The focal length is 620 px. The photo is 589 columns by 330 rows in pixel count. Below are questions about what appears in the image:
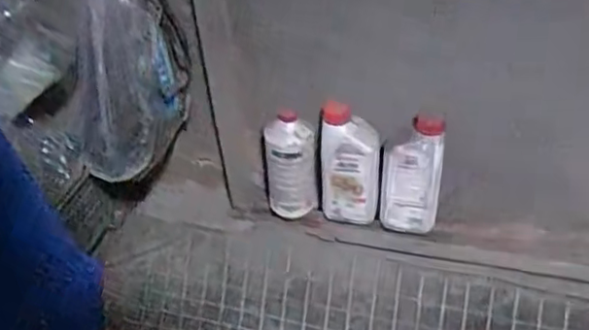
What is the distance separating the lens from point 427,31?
1.074 m

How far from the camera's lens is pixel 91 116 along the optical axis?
982mm

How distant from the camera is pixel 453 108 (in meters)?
1.197

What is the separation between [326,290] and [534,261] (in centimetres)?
36.5

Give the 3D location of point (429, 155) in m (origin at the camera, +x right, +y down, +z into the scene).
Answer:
(0.211, -0.014, 0.976)

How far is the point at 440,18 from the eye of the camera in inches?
40.27

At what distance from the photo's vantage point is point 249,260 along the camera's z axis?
3.805ft

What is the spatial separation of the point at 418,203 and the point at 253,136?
310 mm

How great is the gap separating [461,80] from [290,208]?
39.2cm

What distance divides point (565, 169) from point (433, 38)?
0.350m

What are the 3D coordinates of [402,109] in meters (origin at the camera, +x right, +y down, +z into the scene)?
(0.226, -0.117, 1.301)

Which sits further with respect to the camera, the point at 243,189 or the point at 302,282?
the point at 243,189

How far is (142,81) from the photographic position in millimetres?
966

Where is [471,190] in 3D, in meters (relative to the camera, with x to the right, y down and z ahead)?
(0.359, 0.052, 1.261)

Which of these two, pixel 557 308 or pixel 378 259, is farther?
pixel 378 259

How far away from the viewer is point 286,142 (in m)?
1.033

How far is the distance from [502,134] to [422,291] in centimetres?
33.9

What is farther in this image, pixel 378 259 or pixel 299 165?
pixel 378 259

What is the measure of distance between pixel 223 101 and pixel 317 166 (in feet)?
0.660

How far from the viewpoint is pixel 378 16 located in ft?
3.646

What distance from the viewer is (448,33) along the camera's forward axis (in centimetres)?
104.5
